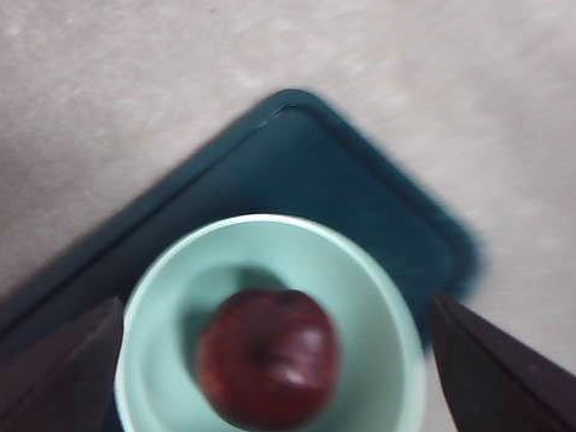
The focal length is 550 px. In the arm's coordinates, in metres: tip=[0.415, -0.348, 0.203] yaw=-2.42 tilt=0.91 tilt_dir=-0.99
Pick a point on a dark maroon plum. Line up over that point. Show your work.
Dark maroon plum: at (269, 358)
Going straight down, the gripper lands at: (230, 403)
Error right in the image ≈ 0.014 m
Error up in the image ≈ 0.014 m
Image right, in the arm's axes = (cos(yaw), sin(yaw)) = (cos(-2.42), sin(-2.42)) = (-0.751, -0.661)
Image up, in the arm's axes = (-sin(yaw), cos(yaw)) = (0.661, -0.751)
Move = error right * image right + error up * image up = 0.014 * (-0.751, -0.661) + 0.014 * (0.661, -0.751) = (-0.001, -0.020) m
Target = tip + move = (0.415, -0.348) + (-0.001, -0.020) = (0.414, -0.368) m
Length of the move = sqrt((-0.001)^2 + (-0.020)^2) = 0.02002 m
Lined up already (within 0.02 m)? 0.02002 >= 0.02, so no
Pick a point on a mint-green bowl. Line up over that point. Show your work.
Mint-green bowl: at (378, 307)
Going straight down, the gripper lands at: (230, 403)
Error right in the image ≈ 0.065 m
Error up in the image ≈ 0.040 m
Image right, in the arm's axes = (cos(yaw), sin(yaw)) = (cos(-2.42), sin(-2.42)) = (-0.751, -0.661)
Image up, in the arm's axes = (-sin(yaw), cos(yaw)) = (0.661, -0.751)
Move = error right * image right + error up * image up = 0.065 * (-0.751, -0.661) + 0.040 * (0.661, -0.751) = (-0.022, -0.073) m
Target = tip + move = (0.415, -0.348) + (-0.022, -0.073) = (0.393, -0.421) m
Length of the move = sqrt((-0.022)^2 + (-0.073)^2) = 0.076 m
Lined up already (within 0.02 m)? 0.076 >= 0.02, so no
